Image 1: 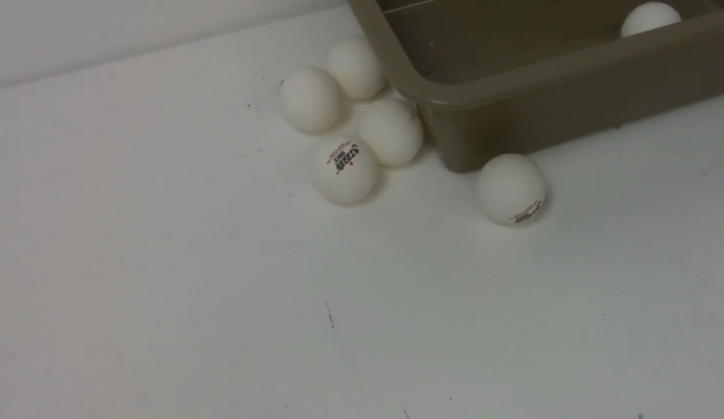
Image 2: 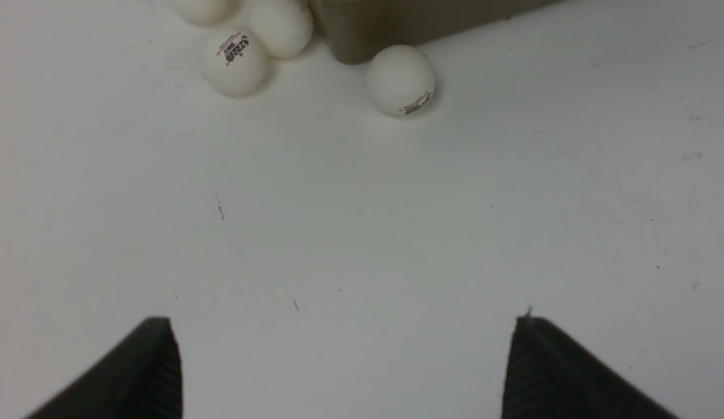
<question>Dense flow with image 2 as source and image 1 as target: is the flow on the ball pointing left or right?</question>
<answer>right</answer>
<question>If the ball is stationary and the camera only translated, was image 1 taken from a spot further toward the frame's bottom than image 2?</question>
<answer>no</answer>
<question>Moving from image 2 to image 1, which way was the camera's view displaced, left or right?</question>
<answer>left</answer>
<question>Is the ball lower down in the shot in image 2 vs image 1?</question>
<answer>no</answer>
